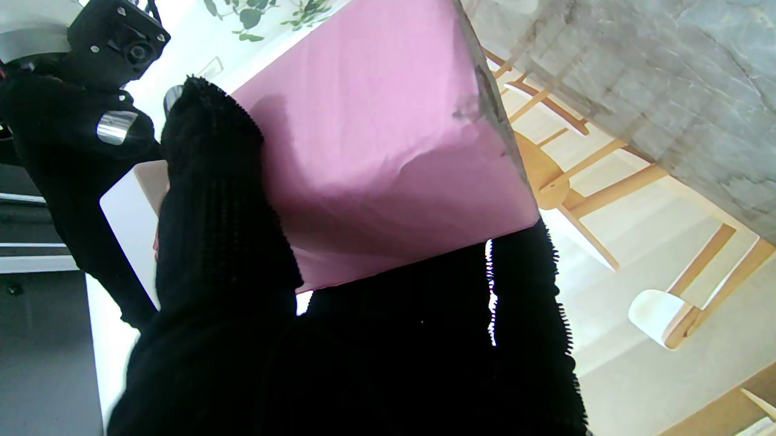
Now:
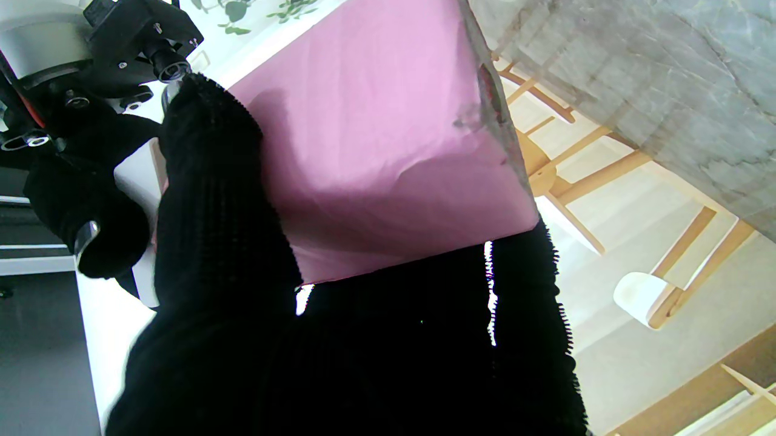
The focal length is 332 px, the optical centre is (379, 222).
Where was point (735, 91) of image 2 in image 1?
[760, 107]
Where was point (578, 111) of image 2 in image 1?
[593, 123]
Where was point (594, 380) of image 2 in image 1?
[606, 399]
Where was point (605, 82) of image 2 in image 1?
[622, 95]
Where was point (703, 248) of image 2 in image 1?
[722, 267]
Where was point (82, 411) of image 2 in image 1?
[86, 409]
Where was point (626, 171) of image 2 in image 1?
[642, 185]
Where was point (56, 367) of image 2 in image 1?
[62, 365]
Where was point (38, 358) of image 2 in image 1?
[45, 355]
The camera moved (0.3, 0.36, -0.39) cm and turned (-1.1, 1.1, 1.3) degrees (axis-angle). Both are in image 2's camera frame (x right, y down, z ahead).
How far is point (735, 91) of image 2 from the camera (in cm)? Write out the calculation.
Match in image 1: (760, 107)
Lens distortion: too large to triangulate
Depth by eye ≈ 20.1 cm
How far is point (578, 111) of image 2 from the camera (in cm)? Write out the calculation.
Match in image 1: (593, 123)
Lens distortion: small
With the camera's turn undone = (593, 123) rotated by (1.1, -1.1, -1.3) degrees = (583, 113)
Parallax in x = 583 - 578 = 5 px, too small to triangulate
Depth by eye ≈ 43.2 cm
